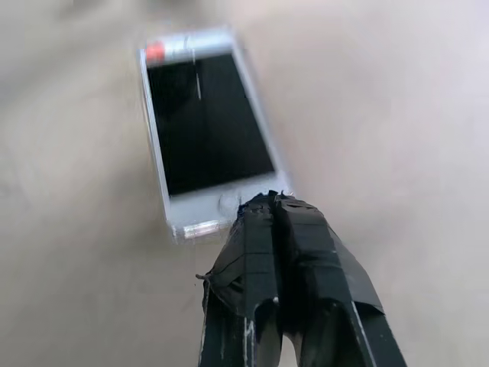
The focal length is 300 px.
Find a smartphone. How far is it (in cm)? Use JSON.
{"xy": [234, 172], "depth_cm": 14.5}
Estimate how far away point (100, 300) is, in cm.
12.4
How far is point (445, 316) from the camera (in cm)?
11.8
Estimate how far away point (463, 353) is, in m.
0.11
